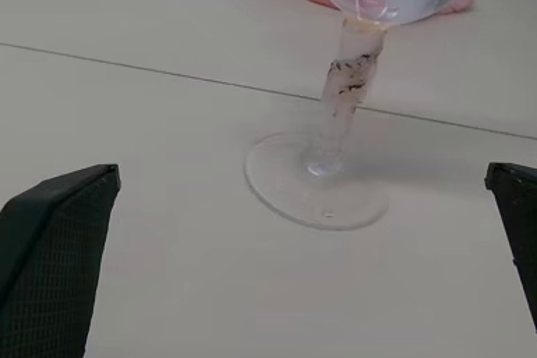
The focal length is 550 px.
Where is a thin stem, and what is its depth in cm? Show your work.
Pixel: (353, 70)
Edge pixels: (323, 93), (359, 104)
Span in the image = sqrt((359 - 323)^2 + (104 - 93)^2) = 38 px
Actual span: about 1.6 cm
Distance from the camera = focal length * actual span / span in the image = 550 * 1.6 / 38 = 23.2 cm
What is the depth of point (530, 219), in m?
0.09
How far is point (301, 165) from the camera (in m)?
0.27
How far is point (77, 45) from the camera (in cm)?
33.4
